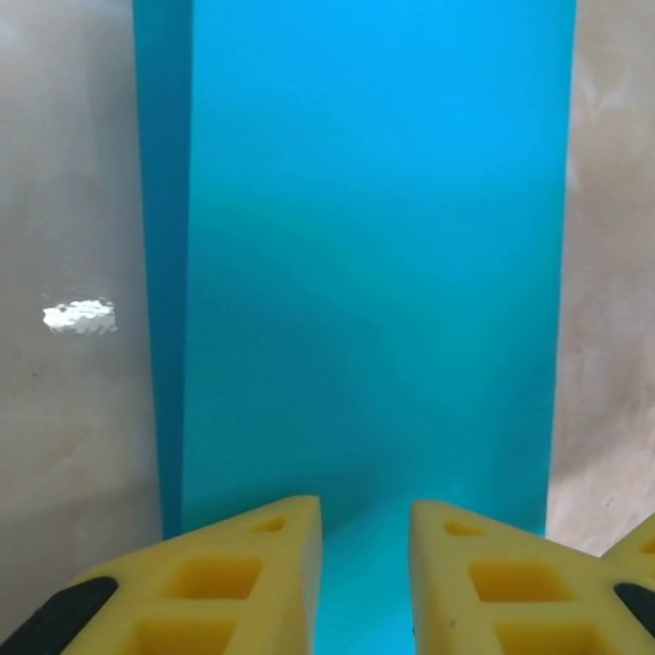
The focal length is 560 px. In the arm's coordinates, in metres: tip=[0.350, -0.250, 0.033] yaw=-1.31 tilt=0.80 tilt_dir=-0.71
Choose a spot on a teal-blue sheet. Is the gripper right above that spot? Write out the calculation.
Teal-blue sheet: at (369, 193)
Spot straight below the gripper: (361, 520)
Offset right in the image ≈ -0.001 m
Offset up in the image ≈ 0.055 m
Image right, in the arm's axes = (cos(yaw), sin(yaw)) = (cos(-1.31), sin(-1.31)) = (0.258, -0.966)
Image up, in the arm's axes = (-sin(yaw), cos(yaw)) = (0.966, 0.258)
Move = offset right * image right + offset up * image up = -0.001 * (0.258, -0.966) + 0.055 * (0.966, 0.258) = (0.053, 0.015) m
Target = tip + move = (0.350, -0.250) + (0.053, 0.015) = (0.403, -0.235) m
Distance to move = sqrt(0.053^2 + 0.015^2) = 0.055 m
Lined up (within 0.02 m)? 0.055 >= 0.02, so no
